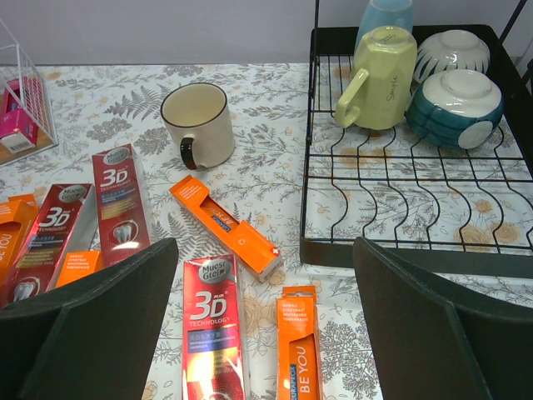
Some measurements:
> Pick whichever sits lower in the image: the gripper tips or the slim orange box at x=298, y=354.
The slim orange box at x=298, y=354
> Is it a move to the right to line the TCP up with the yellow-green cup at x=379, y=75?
Yes
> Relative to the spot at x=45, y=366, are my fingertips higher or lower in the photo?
Higher
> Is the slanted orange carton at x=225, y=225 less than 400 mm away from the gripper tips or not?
Yes
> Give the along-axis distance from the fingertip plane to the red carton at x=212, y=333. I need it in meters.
0.022 m
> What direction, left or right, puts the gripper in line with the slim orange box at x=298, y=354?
Right
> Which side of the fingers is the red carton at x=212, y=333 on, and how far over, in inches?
Left by 2.0 in
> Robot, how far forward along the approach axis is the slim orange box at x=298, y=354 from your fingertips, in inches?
0.3 in
